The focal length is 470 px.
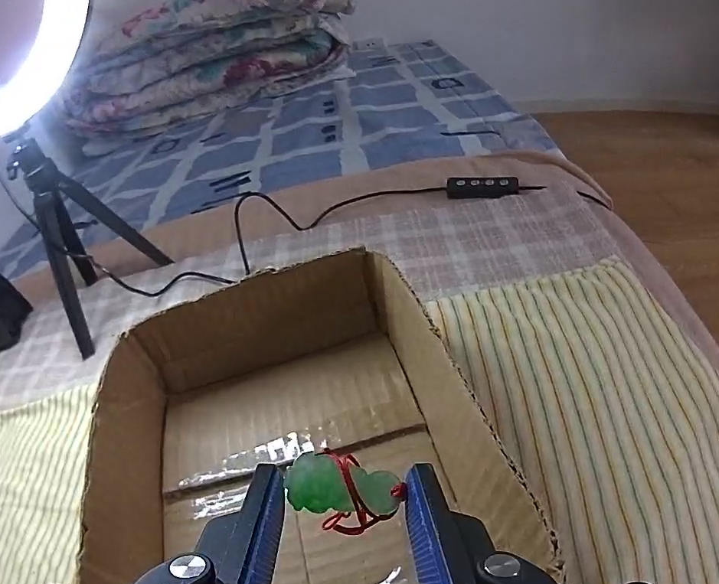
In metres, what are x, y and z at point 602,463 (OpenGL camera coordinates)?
(0.122, -0.081, -0.201)

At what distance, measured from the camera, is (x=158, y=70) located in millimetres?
941

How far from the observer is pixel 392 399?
9.98 inches

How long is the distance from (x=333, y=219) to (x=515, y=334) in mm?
226

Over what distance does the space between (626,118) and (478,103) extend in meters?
1.056

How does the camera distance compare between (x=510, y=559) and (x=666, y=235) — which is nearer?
(x=510, y=559)

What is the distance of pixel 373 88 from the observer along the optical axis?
35.55 inches

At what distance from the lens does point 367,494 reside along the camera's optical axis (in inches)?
4.49

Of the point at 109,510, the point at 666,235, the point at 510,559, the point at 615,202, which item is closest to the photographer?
the point at 510,559

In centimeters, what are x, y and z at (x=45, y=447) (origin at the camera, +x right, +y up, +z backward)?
(-23.6, -10.9, -28.2)

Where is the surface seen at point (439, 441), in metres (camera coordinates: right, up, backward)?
(0.040, -0.072, -0.220)

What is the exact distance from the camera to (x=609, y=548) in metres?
0.167

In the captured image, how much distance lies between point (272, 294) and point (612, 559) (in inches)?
9.06

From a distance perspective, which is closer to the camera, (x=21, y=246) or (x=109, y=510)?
(x=109, y=510)

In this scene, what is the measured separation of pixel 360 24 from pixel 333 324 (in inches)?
52.64

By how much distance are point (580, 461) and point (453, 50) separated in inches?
57.84

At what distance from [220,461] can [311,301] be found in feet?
0.354

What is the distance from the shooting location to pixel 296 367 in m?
0.288

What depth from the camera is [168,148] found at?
0.876 m

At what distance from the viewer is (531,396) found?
0.793 ft

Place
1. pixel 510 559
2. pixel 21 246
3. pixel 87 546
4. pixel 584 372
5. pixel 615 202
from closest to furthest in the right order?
1. pixel 510 559
2. pixel 87 546
3. pixel 584 372
4. pixel 21 246
5. pixel 615 202

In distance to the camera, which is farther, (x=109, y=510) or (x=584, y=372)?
(x=584, y=372)

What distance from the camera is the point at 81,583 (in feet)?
0.458
